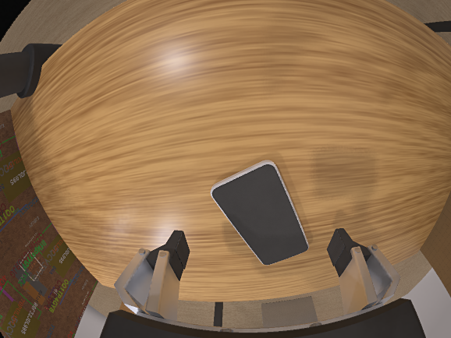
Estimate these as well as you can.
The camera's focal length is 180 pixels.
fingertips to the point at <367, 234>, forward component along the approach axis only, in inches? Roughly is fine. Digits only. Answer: 3
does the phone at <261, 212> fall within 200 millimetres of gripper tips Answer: yep
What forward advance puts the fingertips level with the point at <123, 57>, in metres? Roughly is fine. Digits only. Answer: 0.08
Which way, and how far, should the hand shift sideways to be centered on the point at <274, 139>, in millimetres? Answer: right 16
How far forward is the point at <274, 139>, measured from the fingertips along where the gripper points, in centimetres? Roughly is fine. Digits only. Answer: 8
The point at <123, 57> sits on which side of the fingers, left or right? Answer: left
